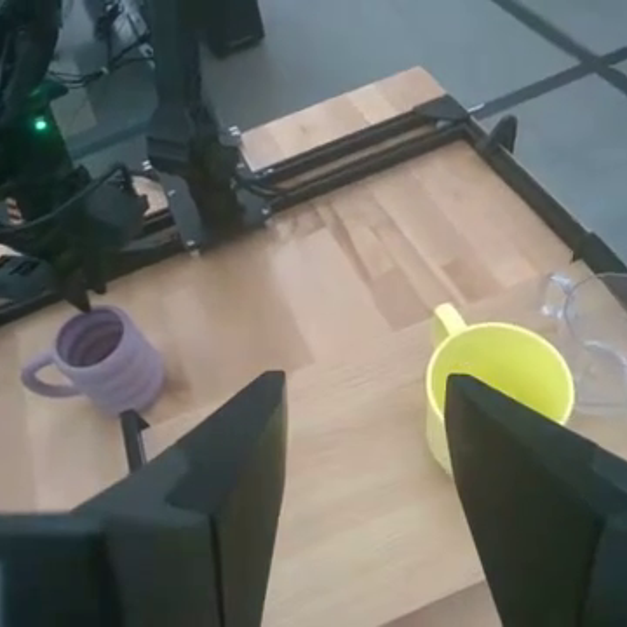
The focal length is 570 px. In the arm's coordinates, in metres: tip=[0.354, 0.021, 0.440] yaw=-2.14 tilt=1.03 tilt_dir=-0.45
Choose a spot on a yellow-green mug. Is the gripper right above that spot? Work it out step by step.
Yellow-green mug: pixel (497, 350)
Spot straight below the gripper: below the picture
Error right in the picture ≈ 0.069 m
Error up in the picture ≈ 0.168 m
Picture right, in the arm's axes = (cos(yaw), sin(yaw)) = (cos(-2.14), sin(-2.14)) = (-0.539, -0.842)
Picture up, in the arm's axes = (-sin(yaw), cos(yaw)) = (0.842, -0.539)
Move = error right × picture right + error up × picture up = 0.069 × (-0.539, -0.842) + 0.168 × (0.842, -0.539) = (0.104, -0.149) m
Goal = tip + move = (0.354, 0.021) + (0.104, -0.149) = (0.458, -0.128) m
Length of the move = √(0.104² + (-0.149)²) = 0.182 m
Lined up (within 0.02 m)? 0.182 ≥ 0.02, so no
